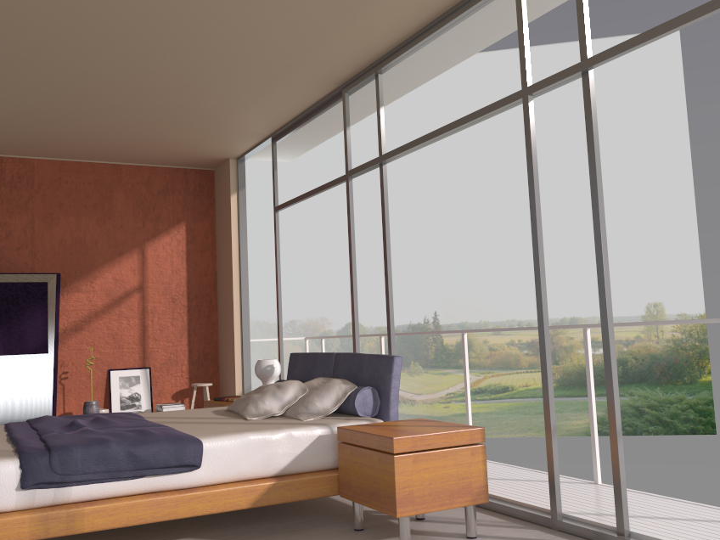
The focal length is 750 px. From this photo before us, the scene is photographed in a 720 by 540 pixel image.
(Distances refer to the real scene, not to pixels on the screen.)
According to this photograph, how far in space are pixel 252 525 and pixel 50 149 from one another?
202 inches

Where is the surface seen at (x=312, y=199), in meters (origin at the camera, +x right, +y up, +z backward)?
(-1.63, 2.46, -26.02)

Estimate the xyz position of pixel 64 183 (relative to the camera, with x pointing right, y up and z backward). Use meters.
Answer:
(-3.27, 0.95, -8.24)

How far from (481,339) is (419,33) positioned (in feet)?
65.7

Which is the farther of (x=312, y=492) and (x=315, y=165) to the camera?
(x=315, y=165)

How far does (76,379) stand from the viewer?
8.11 metres

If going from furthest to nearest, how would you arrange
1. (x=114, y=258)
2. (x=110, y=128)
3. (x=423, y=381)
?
(x=423, y=381) > (x=114, y=258) > (x=110, y=128)

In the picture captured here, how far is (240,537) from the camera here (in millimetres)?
4153

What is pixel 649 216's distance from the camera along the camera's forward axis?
23.8 metres

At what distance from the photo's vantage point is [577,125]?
24434mm

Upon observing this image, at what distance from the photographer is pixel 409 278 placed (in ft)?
82.5

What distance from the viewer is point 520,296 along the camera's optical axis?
2438cm

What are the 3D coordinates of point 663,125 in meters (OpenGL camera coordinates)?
(9.59, 4.58, -23.90)

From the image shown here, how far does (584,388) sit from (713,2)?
2185 cm

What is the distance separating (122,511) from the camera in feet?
12.2

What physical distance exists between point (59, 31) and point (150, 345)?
4349 millimetres

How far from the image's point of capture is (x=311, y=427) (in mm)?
4332

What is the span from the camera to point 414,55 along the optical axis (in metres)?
5.68

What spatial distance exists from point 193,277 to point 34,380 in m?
2.12

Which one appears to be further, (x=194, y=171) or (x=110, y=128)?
(x=194, y=171)

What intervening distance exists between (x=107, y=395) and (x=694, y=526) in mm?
6310

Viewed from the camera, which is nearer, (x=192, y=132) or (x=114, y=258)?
(x=192, y=132)

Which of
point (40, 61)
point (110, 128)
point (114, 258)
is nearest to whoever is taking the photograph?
point (40, 61)
